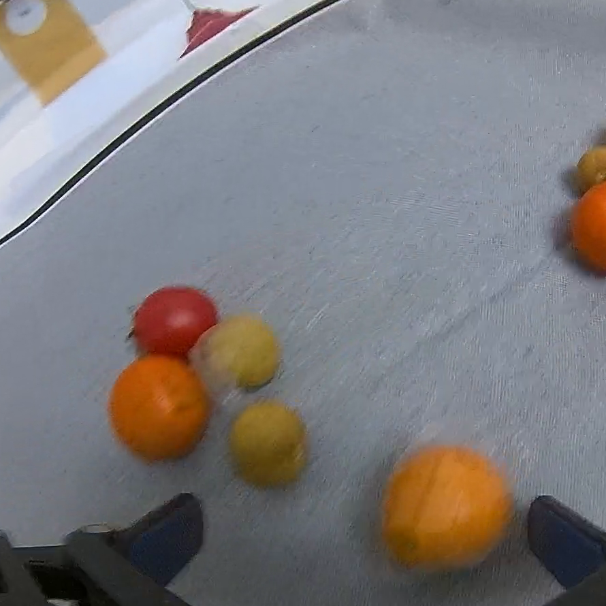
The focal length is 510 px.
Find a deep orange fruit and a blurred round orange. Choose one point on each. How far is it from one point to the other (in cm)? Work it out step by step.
Deep orange fruit: pixel (159, 408), depth: about 15.8 cm
Blurred round orange: pixel (445, 506), depth: about 12.9 cm
Gap across the image: about 9.3 cm
Depth gap = 15.8 - 12.9 = 2.9 cm
Total distance = sqrt(gap across the image^2 + depth gap^2) = sqrt(9.3^2 + 2.9^2) = 9.7 cm
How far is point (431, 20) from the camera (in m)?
0.224
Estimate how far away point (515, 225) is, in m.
0.184
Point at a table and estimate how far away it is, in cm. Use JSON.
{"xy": [417, 229], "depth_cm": 18.9}
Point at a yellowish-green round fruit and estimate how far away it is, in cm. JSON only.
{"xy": [241, 352], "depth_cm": 16.7}
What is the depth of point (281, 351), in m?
0.181
